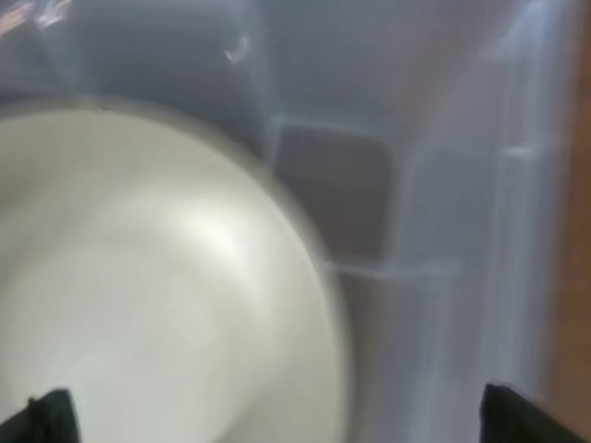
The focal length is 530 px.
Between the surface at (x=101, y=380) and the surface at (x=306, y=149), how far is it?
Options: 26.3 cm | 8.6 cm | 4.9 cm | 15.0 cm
15.0 cm
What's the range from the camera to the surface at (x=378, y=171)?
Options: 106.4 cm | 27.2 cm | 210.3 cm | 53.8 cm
27.2 cm
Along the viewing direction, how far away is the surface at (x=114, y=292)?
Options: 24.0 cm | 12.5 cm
24.0 cm
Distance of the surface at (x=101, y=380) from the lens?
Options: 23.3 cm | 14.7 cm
23.3 cm
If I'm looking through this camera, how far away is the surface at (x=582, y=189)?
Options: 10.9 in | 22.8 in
10.9 in
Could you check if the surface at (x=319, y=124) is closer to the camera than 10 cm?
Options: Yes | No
No
